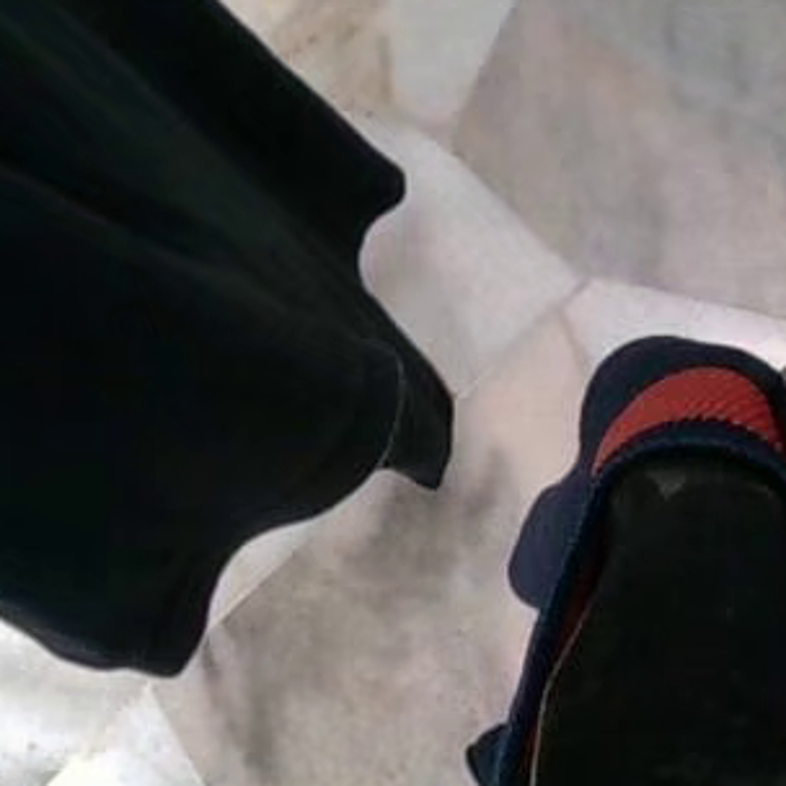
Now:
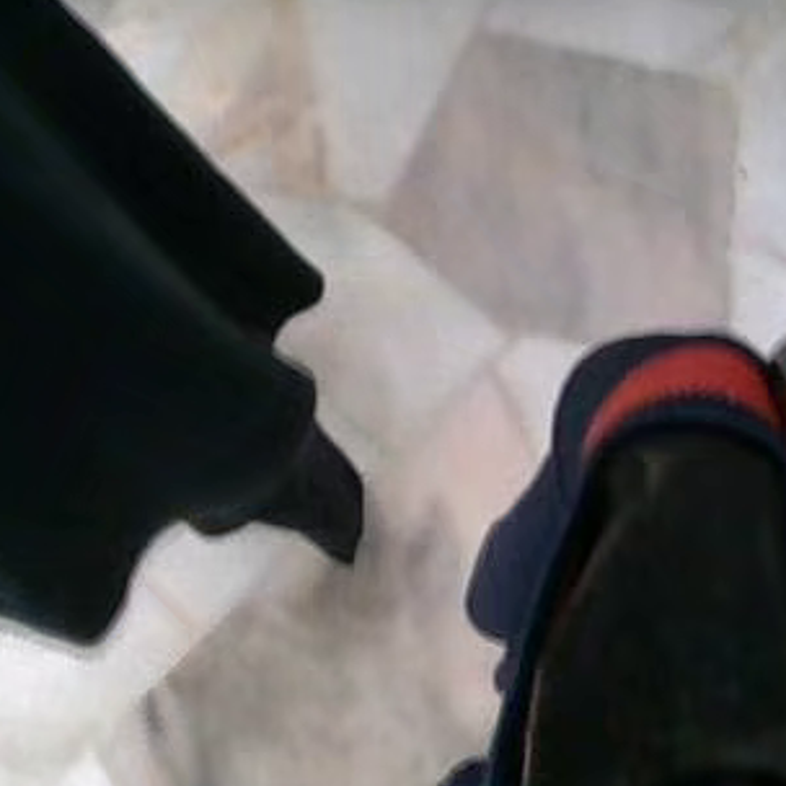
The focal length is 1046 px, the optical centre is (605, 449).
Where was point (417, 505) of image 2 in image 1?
[477, 456]
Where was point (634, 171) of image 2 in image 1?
[723, 96]
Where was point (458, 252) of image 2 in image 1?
[529, 181]
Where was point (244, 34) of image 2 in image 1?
out of view
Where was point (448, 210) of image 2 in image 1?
[519, 134]
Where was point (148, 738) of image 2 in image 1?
[205, 681]
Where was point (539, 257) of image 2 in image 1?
[615, 190]
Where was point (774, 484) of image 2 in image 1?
on the gripper
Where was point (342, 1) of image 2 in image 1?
out of view
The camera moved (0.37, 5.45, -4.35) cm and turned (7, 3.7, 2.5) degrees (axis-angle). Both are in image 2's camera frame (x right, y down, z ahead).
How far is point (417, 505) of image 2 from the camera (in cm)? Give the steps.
Same point in image 1: (477, 456)
Lens distortion: small
With the camera's turn undone = (477, 456) rotated by (-7, -3.7, -2.5) degrees = (410, 592)
Shift in y = 592 − 505 = 87 px
Pixels from centre = 592 − 449 = 143 px
Depth = (focal length × move down − pixels from centre × move ahead) ÷ shift = (1046 × 5.45 − 143 × (-4.35)) ÷ 87 = (5700.7 − (-622.05)) ÷ 87 = 6322.75 ÷ 87 = 72.7 cm
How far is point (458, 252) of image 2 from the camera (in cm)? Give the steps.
Same point in image 1: (529, 181)
Lens distortion: small
With the camera's turn undone = (529, 181) rotated by (-7, -3.7, -2.5) degrees = (454, 317)
Shift in y = 317 − 252 = 65 px
Pixels from centre = 317 − 449 = -132 px
Depth = (focal length × move down − pixels from centre × move ahead) ÷ shift = (1046 × 5.45 − (-132) × (-4.35)) ÷ 65 = (5700.7 − 574.2) ÷ 65 = 5126.5 ÷ 65 = 78.9 cm
